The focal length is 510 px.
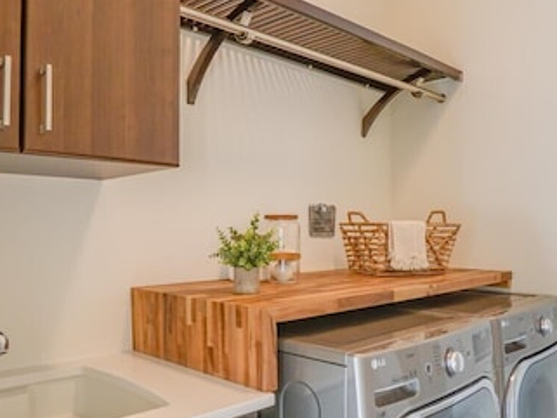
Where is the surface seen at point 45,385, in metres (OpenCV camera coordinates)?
(-0.68, 0.52, 1.46)

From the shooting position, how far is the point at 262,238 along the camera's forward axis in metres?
1.68

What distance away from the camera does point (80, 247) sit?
5.32ft

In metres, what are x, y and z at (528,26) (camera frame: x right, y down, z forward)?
(1.12, -0.81, 2.36)

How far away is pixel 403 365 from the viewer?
1279 mm

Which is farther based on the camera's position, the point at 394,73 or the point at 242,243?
the point at 394,73

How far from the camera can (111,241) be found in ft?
5.57

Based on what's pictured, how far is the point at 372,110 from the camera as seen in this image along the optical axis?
2.69 meters

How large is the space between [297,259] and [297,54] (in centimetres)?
84

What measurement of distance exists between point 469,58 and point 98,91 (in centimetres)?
193

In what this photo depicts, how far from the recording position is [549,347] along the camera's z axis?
76.9 inches

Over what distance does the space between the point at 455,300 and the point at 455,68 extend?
3.83 feet

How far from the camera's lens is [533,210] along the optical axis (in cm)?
229

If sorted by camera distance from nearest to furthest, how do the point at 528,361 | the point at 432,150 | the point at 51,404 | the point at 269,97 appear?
the point at 51,404
the point at 528,361
the point at 269,97
the point at 432,150

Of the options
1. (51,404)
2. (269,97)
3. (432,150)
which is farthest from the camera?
(432,150)

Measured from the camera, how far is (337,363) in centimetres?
122

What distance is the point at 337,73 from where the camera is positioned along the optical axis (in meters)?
2.50

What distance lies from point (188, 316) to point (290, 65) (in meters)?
1.31

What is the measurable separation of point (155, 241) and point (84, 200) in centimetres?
29

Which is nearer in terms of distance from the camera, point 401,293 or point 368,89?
point 401,293

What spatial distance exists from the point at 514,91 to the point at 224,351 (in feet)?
5.99

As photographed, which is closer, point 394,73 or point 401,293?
point 401,293

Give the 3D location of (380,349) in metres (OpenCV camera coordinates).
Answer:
(0.26, 0.35, 1.26)
